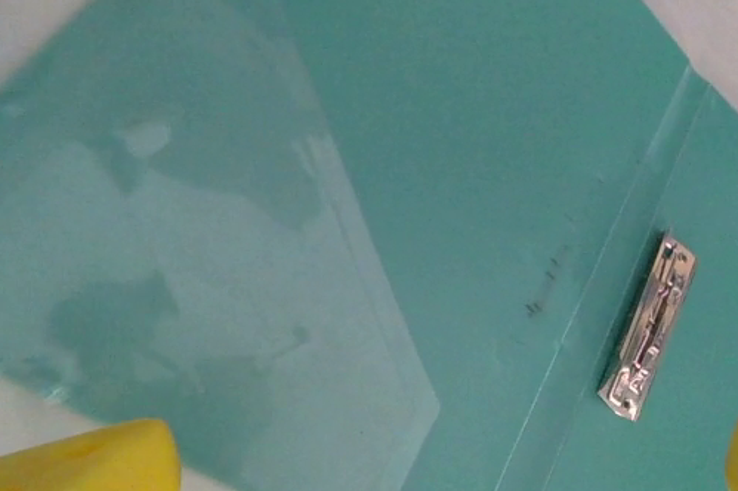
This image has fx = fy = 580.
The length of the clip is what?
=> Best guess, 95 mm.
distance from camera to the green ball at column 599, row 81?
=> No green ball in view, so I can't say.
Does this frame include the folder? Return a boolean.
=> true
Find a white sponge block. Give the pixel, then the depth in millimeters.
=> This image doesn't seem to have a white sponge block in it.
